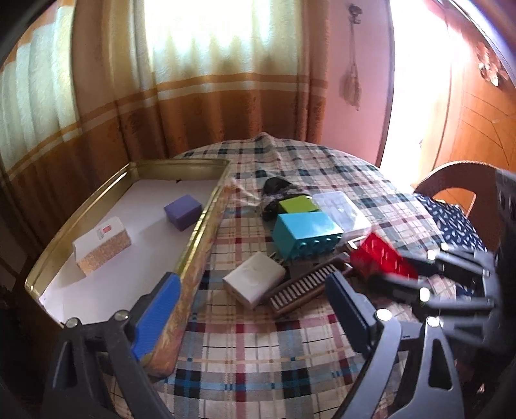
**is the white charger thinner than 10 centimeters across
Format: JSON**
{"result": true}

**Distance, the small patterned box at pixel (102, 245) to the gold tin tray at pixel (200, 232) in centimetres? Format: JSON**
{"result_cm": 12.6}

